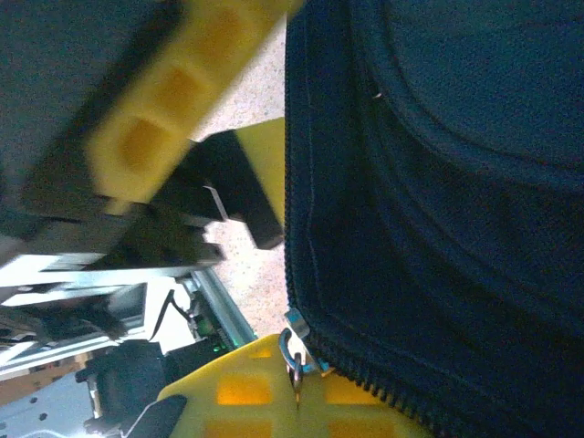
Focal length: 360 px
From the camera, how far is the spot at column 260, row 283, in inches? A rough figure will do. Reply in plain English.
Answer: The distance between the lens and the spot at column 260, row 283 is 14 in.
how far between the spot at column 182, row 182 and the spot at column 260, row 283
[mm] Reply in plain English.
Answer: The distance from the spot at column 182, row 182 to the spot at column 260, row 283 is 225 mm.
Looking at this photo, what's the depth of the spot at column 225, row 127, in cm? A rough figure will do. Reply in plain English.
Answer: The spot at column 225, row 127 is at a depth of 40 cm.
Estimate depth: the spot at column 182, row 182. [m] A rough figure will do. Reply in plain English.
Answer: From where the picture was taken, the spot at column 182, row 182 is about 0.15 m away.
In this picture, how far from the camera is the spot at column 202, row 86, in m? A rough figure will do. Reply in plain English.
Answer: The distance between the lens and the spot at column 202, row 86 is 0.06 m.
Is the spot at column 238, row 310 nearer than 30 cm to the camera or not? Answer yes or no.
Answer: no
